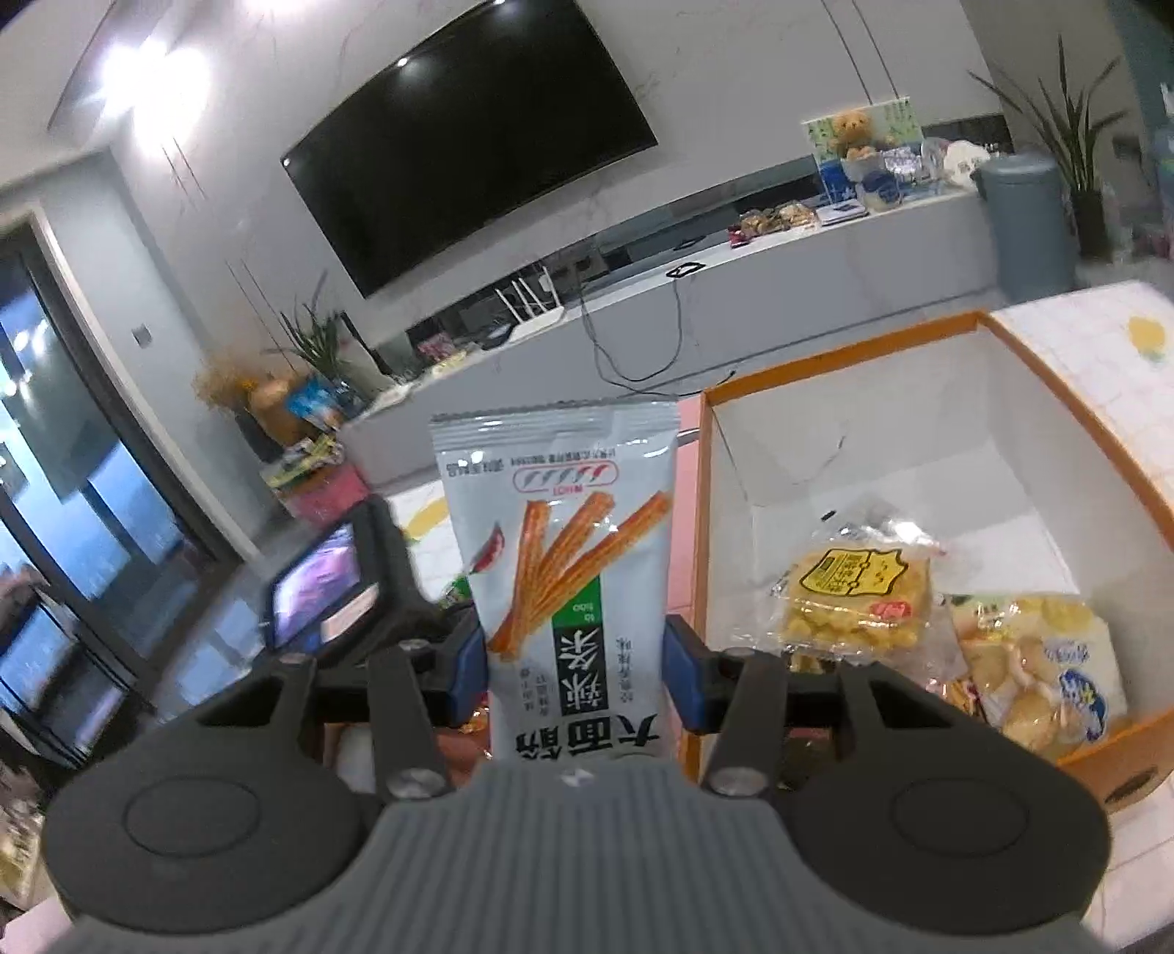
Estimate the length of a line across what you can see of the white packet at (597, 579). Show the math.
True size ≈ 4.4 cm
Opposite edges: (469, 584), (667, 577)
Size in pixels = √((667 - 469)² + (584 - 577)²) = 198 px
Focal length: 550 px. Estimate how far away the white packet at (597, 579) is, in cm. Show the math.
Depth = focal length · true size / size in pixels = 550 · 4.4 / 198 = 12.2 cm
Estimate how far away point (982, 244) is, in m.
1.126
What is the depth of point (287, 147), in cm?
157.6
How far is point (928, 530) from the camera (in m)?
0.314
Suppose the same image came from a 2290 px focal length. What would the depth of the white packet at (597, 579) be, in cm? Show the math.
Depth = focal length · true size / size in pixels = 2290 · 4.4 / 198 = 50.9 cm
